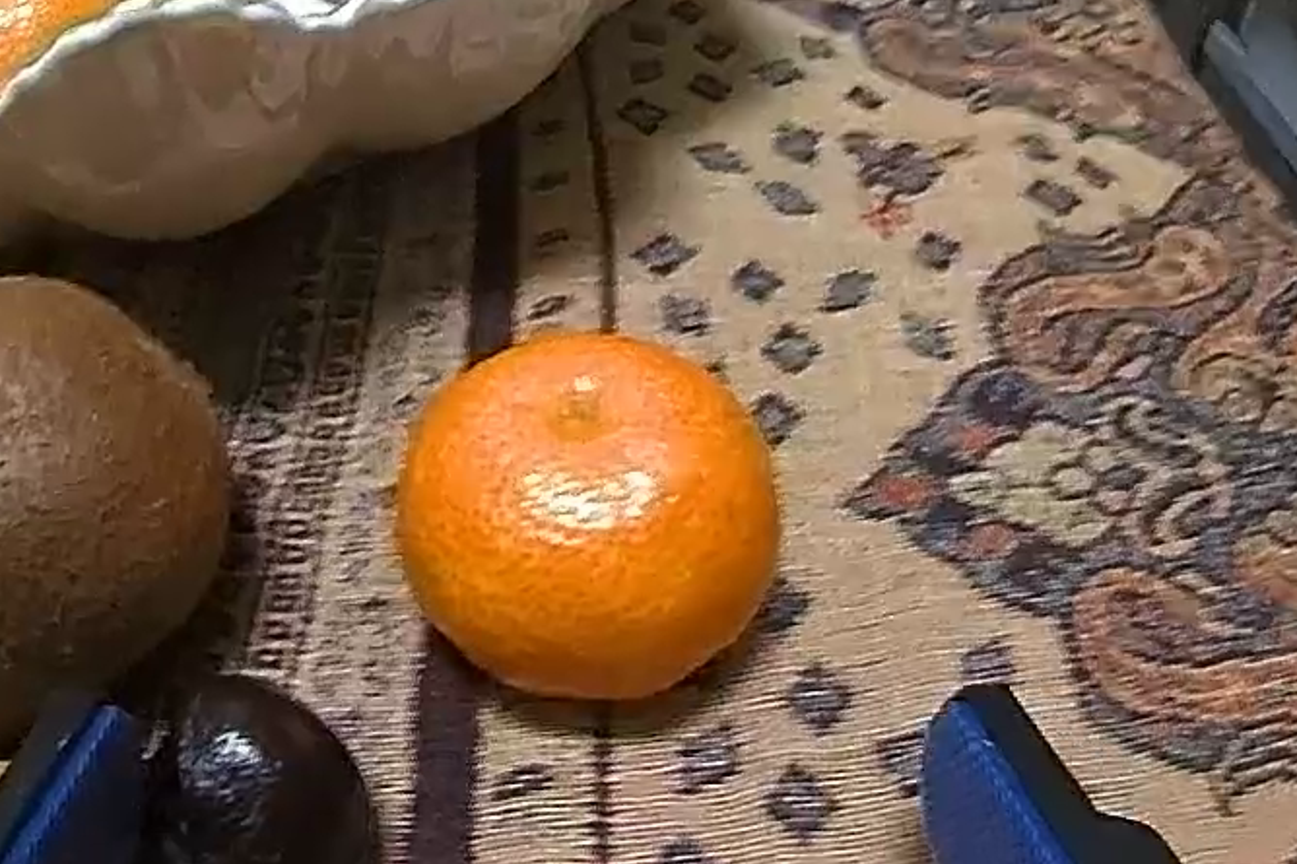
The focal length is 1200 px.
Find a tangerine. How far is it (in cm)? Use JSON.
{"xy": [587, 517], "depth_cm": 12.8}
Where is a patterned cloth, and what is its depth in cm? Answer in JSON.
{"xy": [1097, 400], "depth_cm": 17.6}
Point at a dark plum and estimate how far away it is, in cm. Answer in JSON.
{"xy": [253, 808], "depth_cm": 11.5}
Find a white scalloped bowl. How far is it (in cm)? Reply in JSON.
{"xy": [204, 148], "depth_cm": 15.5}
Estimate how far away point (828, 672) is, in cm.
14.7
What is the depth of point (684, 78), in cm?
24.0
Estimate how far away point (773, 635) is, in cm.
15.1
